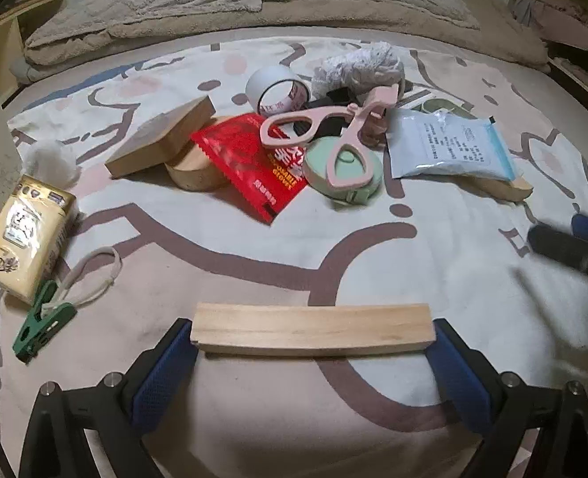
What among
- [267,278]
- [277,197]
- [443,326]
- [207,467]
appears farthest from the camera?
[277,197]

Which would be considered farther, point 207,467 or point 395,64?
point 395,64

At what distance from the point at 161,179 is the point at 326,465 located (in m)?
0.168

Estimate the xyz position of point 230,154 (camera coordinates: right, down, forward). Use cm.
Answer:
(-3.2, -4.2, 12.9)

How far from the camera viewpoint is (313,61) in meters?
0.243

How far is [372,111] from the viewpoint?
5.94 inches

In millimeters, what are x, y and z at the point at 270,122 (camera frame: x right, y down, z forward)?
(-14, -67, 146)

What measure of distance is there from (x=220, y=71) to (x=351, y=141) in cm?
18.5

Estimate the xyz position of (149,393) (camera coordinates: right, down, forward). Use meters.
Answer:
(-0.046, 0.048, 0.067)

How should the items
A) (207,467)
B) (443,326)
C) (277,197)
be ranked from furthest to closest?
(277,197), (443,326), (207,467)

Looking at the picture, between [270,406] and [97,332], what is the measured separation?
0.084 meters

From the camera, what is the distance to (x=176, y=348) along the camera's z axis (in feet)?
0.285

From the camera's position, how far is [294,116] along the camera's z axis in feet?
0.501

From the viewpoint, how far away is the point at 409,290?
111 millimetres

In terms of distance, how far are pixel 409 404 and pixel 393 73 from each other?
0.629 ft

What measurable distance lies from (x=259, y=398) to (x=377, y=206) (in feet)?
0.358

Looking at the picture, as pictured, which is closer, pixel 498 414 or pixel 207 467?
pixel 498 414

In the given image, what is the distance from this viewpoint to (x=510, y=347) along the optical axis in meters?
0.091

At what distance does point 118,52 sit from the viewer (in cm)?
43.8

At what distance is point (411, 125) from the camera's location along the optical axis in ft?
0.538

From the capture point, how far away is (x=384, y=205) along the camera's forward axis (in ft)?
0.467

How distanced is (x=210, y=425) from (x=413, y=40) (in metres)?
0.725

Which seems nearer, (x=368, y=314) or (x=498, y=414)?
(x=498, y=414)
